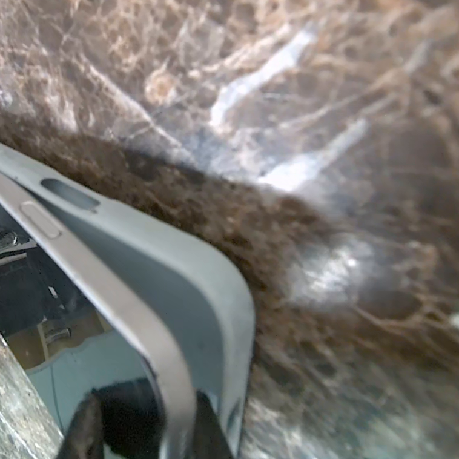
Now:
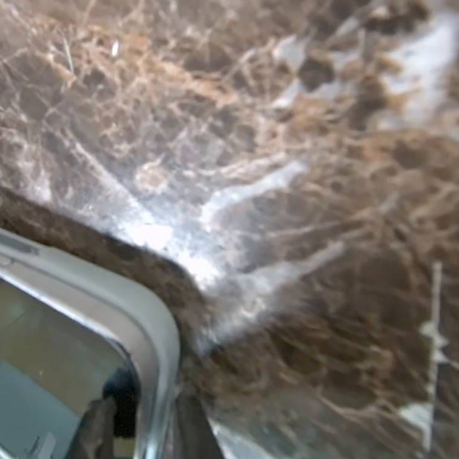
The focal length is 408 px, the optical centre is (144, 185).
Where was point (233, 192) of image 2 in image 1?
[239, 84]
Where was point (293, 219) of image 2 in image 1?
[306, 103]
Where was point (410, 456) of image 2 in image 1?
out of view
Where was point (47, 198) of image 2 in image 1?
[74, 129]
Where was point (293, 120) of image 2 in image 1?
out of view
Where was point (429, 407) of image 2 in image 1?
out of view
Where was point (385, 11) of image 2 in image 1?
out of view
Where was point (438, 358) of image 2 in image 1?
out of view
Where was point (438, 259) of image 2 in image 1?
out of view
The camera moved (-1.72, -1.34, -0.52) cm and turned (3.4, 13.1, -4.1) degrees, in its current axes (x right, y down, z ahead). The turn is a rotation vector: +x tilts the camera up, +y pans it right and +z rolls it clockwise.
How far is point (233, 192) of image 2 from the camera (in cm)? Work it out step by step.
Match in image 1: (239, 84)
Lens distortion: small, but non-square pixels can throw off triangulation
Depth by eye ≈ 8.3 cm
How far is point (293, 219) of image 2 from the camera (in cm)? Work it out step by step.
Match in image 1: (306, 103)
Lens distortion: small, but non-square pixels can throw off triangulation
Depth by eye ≈ 7.8 cm
